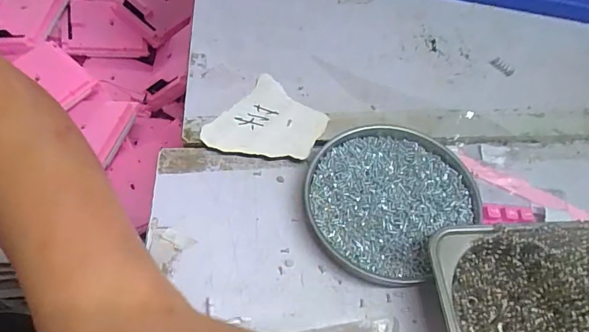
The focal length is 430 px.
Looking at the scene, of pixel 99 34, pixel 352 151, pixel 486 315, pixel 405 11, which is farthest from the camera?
pixel 99 34

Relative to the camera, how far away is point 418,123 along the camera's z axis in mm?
402

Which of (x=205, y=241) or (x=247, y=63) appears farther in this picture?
(x=247, y=63)

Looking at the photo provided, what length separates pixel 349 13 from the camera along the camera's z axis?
1.624 feet

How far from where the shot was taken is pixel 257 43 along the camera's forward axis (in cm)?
46.4

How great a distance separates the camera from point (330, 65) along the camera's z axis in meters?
0.444

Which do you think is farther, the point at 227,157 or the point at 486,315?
the point at 227,157

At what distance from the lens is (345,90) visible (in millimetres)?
424

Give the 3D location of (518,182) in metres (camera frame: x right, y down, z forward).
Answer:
(0.196, 0.015, 0.381)

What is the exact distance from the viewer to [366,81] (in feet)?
1.418

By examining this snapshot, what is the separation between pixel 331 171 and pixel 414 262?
0.097 m

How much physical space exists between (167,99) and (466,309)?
0.683 m

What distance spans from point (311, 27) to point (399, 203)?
22.5 cm

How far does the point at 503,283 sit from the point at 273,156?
20.0cm

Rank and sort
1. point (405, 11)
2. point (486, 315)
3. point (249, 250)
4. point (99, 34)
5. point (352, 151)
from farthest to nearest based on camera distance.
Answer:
point (99, 34)
point (405, 11)
point (352, 151)
point (249, 250)
point (486, 315)

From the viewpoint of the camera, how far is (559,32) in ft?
1.610

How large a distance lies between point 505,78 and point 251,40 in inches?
10.54

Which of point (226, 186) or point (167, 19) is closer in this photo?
point (226, 186)

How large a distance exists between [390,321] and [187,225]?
6.73 inches

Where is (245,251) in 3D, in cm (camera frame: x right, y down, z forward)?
(-3.8, 6.7, 33.8)

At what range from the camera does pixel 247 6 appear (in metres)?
0.498

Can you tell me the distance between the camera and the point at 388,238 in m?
0.341

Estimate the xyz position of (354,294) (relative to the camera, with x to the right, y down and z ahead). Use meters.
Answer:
(0.045, 0.096, 0.324)
